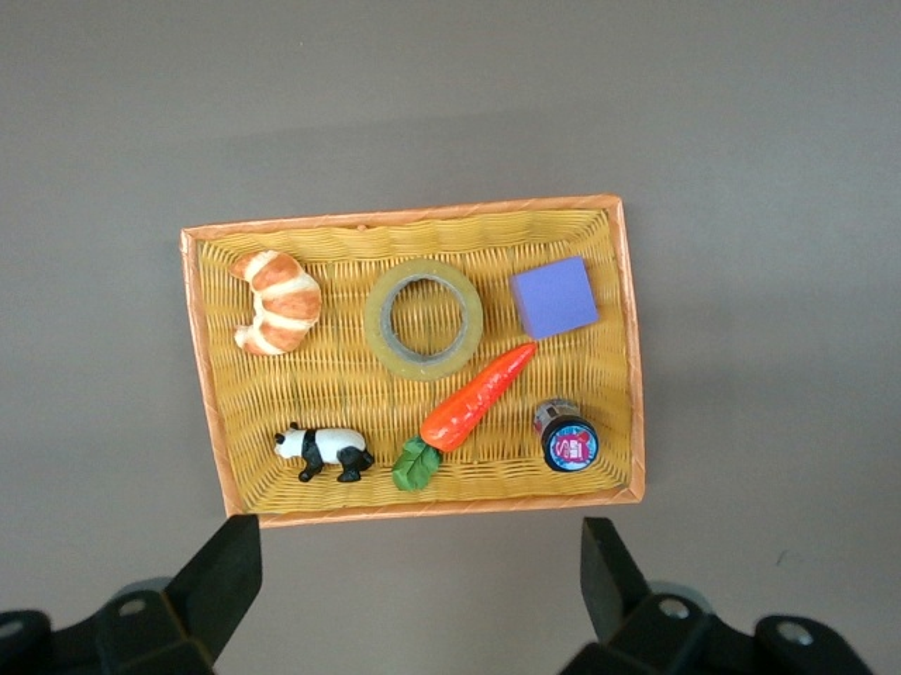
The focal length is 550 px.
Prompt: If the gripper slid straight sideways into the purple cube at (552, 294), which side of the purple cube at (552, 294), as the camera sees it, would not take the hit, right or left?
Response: right

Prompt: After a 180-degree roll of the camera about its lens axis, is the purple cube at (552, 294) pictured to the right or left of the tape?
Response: left

